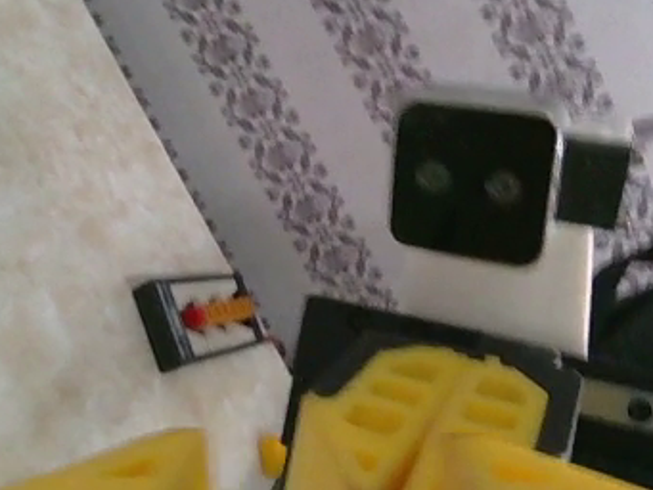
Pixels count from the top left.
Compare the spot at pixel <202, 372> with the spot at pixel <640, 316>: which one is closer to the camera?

the spot at pixel <640, 316>

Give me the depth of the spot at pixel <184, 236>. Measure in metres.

0.658 m

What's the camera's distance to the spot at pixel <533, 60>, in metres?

0.667 m

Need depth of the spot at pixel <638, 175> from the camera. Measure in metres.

0.681 m

